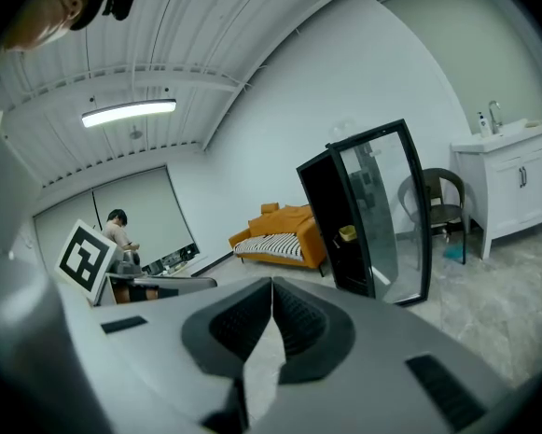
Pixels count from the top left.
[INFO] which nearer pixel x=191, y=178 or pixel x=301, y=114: Pixel x=301, y=114
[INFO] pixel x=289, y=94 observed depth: 1.31 metres
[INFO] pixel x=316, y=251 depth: 1.29 metres
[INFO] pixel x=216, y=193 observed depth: 3.19 metres
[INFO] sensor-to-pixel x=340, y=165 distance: 0.56 metres
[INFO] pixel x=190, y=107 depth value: 1.77 metres
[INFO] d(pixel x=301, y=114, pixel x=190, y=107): 1.90 metres
